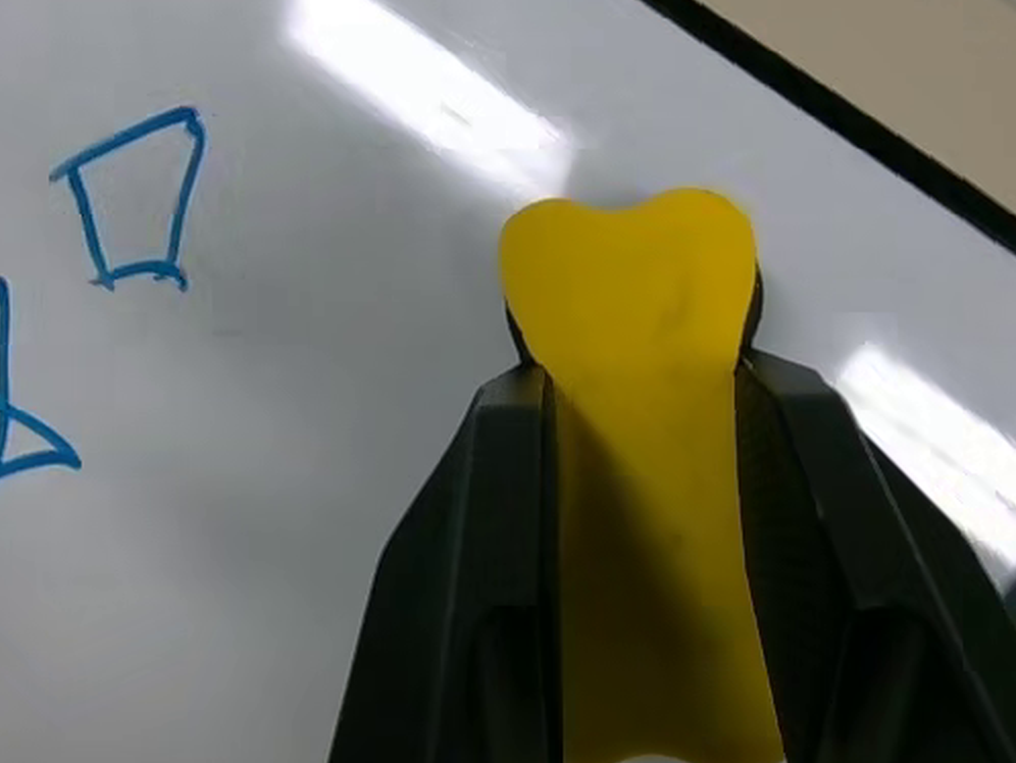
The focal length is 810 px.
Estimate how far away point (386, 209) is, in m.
0.128
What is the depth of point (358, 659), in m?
0.060
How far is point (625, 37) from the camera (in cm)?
12.6
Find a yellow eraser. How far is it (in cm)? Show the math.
Location: (637, 437)
Endpoints: (623, 208), (674, 754)
Span in pixels = √((674 − 623)² + (754 − 208)²) = 548 px
Actual span ≈ 6.3 cm
Distance from the camera = focal length × actual span ÷ span in pixels = 810 × 6.3 ÷ 548 = 9.3 cm
